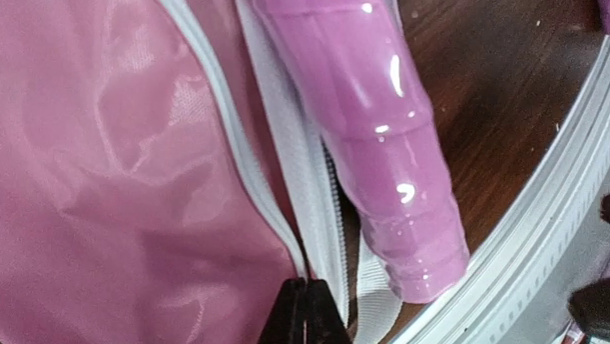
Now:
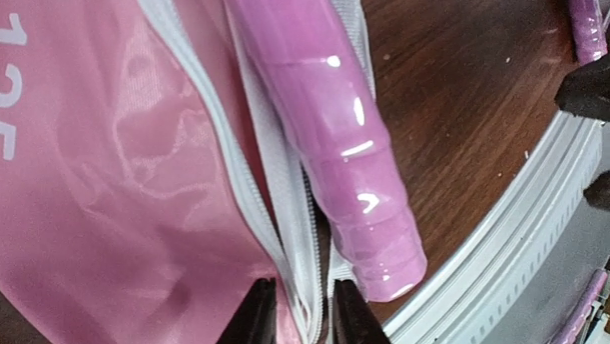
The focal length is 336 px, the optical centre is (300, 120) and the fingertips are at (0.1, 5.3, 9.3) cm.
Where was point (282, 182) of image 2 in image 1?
[300, 168]
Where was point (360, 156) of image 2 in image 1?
[399, 133]
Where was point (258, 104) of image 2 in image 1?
[267, 73]
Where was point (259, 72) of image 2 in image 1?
[267, 29]
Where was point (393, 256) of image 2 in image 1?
[435, 252]
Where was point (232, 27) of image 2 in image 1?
out of view
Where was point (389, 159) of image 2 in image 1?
[432, 136]
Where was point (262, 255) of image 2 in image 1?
[276, 252]
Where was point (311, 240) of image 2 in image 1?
[337, 235]
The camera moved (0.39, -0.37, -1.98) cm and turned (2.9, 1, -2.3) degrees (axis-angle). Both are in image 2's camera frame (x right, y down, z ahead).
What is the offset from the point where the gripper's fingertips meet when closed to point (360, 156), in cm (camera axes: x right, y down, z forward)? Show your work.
Match in image 1: (399, 133)
Lens distortion: small
Corrected for the turn = (399, 133) rotated by (-2.9, -1, 2.3) degrees = (392, 154)
Shift in x = 392 - 360 = 32 px
Pixels from centre = 392 - 300 = 92 px
Depth = (focal length * move right - pixels from centre * move ahead) / shift = (336 * 0.39 - 92 * (-1.98)) / 32 = (131.04 - (-182.16)) / 32 = 313.2 / 32 = 9.8 cm
Right of the camera = (x - centre x) * depth / focal length = (360 - 300) * 9.8 / 336 = 1.8 cm
Down from the camera = (y - centre y) * depth / focal length = (156 - 120) * 9.8 / 336 = 1.1 cm
From the fingertips = (right, down, depth) - fingertips = (1.8, 1.1, 9.8) - (0.1, 5.3, 9.3) = (1.7, -4.2, 0.5) cm
Between the fingers? no
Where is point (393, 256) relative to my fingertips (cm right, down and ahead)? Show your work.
Match in image 1: (435, 252)
Lens distortion: too large to triangulate
Depth ≈ 10.3 cm
Right of the camera ≈ 3.1 cm
Down from the camera ≈ 4.5 cm
From the fingertips = (right, down, depth) - fingertips = (3.1, 4.5, 10.3) - (0.1, 5.3, 9.3) = (3.0, -0.8, 1.0) cm
Between the fingers? maybe
